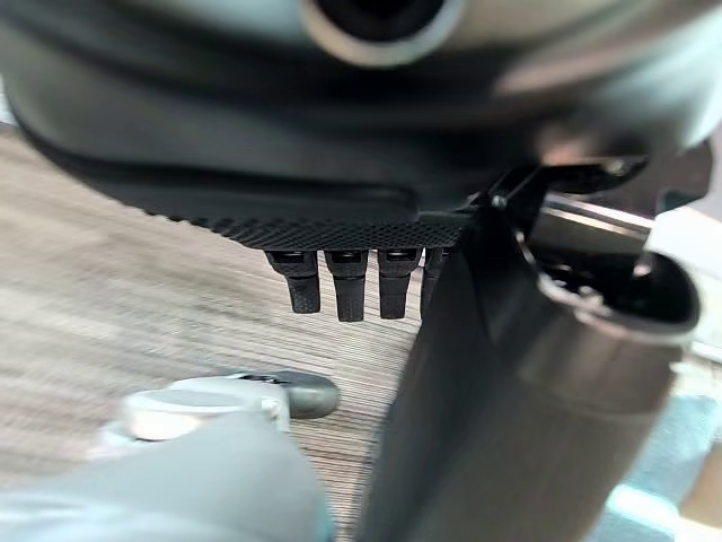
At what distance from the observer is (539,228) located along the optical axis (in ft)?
0.20

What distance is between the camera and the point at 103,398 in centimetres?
48.4

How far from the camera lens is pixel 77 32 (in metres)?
0.04

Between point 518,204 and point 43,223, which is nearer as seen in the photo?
point 518,204

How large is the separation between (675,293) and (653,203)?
0.02 m

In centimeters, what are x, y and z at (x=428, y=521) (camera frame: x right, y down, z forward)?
(1.2, 5.5, 8.0)

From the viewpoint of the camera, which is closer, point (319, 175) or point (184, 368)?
point (319, 175)

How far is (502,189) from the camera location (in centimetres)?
6.5

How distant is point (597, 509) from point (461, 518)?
27mm

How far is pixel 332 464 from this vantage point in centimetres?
55.5

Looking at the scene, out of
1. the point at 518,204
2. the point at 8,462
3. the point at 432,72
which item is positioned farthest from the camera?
the point at 8,462

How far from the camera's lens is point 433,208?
7.1 cm

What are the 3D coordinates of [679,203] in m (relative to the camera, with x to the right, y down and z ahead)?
(0.057, -0.015, 0.064)

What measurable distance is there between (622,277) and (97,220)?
0.64 metres

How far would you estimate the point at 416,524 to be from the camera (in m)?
0.08

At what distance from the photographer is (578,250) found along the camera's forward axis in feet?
0.20

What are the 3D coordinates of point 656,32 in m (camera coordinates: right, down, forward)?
(0.032, -0.029, 0.039)

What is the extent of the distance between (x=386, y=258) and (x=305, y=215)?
0.196 ft

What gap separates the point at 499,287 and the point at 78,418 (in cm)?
62.9

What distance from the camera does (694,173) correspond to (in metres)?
0.06

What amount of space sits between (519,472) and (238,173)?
75 millimetres

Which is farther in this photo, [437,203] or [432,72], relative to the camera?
[437,203]

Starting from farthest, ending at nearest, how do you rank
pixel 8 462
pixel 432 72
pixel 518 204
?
pixel 8 462
pixel 518 204
pixel 432 72
